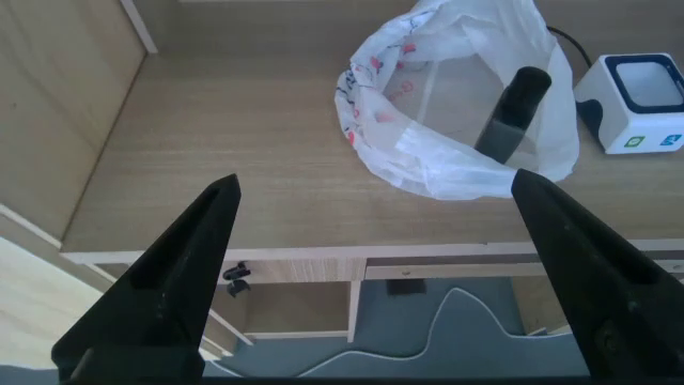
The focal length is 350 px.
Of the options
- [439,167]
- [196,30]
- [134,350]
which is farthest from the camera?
[196,30]

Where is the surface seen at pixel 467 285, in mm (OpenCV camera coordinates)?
(377, 245, 1085)

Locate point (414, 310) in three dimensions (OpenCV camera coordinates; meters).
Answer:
(0.204, 0.310, 1.038)

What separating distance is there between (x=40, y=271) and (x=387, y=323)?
0.832 meters

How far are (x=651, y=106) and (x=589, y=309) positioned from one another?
1.488ft

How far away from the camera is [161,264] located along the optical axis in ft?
0.298

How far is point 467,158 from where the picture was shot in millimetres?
309

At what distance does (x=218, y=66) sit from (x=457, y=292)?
0.902 meters

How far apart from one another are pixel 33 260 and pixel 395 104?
0.440m

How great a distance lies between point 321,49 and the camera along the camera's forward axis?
0.535 meters

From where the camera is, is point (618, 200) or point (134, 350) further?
point (618, 200)

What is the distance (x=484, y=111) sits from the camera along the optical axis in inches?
18.38

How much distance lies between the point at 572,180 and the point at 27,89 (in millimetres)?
579

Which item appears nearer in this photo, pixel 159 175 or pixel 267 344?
pixel 159 175

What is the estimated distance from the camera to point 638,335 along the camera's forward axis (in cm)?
7.3

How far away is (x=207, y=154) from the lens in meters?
0.423

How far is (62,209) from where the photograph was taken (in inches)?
14.31

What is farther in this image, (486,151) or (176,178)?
(176,178)

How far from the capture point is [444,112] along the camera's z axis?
18.26 inches

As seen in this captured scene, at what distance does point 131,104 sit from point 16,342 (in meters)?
0.510

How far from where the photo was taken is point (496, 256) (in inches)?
17.18

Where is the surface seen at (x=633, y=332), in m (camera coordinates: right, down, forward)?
(0.060, 0.026, 0.074)

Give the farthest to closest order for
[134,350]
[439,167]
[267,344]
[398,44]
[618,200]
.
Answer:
[267,344] > [398,44] > [618,200] > [439,167] > [134,350]
